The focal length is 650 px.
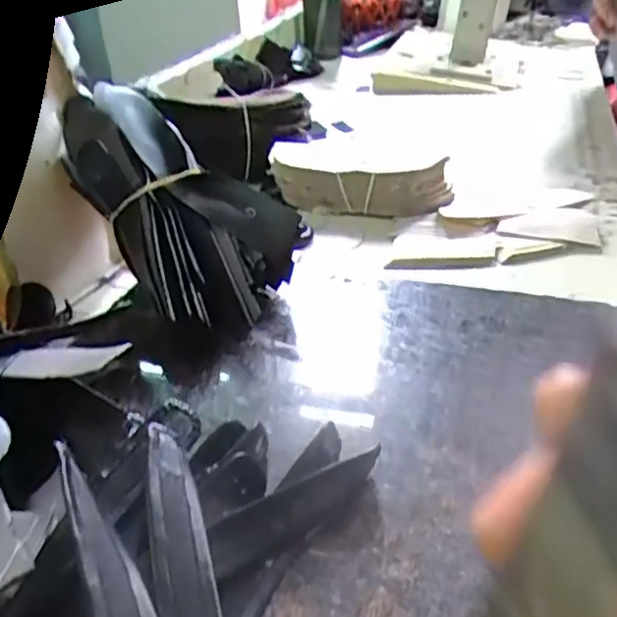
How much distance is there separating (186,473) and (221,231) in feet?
0.614

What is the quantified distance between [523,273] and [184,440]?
0.316 metres

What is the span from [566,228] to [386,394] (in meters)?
0.266

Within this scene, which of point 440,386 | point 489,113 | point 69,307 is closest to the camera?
point 440,386

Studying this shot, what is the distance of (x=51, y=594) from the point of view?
9.92 inches

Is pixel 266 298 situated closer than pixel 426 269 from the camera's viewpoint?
Yes

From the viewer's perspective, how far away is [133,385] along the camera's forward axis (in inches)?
14.56

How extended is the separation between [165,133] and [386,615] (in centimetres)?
34.5

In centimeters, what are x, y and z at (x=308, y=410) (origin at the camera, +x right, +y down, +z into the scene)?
(0.0, 5.4, 34.3)

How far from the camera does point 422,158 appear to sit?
1.041 metres

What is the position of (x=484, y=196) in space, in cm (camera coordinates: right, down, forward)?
(28.4, -17.9, 103.8)

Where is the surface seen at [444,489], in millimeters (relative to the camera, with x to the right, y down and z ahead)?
(63, 84, 298)

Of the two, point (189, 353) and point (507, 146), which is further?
point (507, 146)

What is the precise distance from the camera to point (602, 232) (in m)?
0.532

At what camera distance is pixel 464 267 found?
19.79 inches

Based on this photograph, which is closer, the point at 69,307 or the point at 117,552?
the point at 117,552

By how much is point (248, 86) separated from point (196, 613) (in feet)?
2.068

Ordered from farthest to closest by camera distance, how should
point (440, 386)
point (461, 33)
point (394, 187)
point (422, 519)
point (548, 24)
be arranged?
point (548, 24)
point (461, 33)
point (394, 187)
point (440, 386)
point (422, 519)

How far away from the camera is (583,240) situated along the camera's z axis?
0.518 metres

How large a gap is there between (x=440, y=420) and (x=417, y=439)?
19 mm

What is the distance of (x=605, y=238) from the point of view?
52.7 cm

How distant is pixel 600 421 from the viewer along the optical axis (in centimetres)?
11.0

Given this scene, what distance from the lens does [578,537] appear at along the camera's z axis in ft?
0.372
